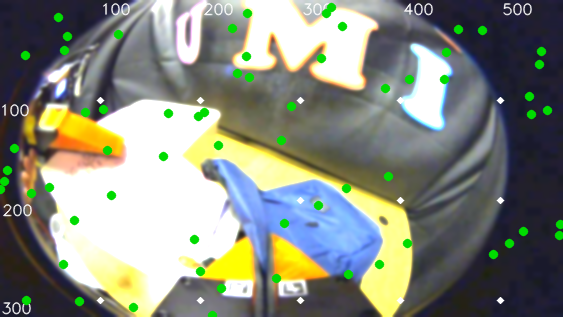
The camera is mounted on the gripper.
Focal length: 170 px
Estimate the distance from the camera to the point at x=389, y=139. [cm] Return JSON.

{"answer_cm": 40.6}

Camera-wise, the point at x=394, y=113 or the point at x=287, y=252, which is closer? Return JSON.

{"answer": "point at x=287, y=252"}

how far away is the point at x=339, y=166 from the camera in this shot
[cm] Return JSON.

{"answer_cm": 52.6}

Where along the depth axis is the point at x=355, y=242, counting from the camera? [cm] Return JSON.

{"answer_cm": 31.2}

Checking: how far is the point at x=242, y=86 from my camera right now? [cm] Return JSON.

{"answer_cm": 45.4}

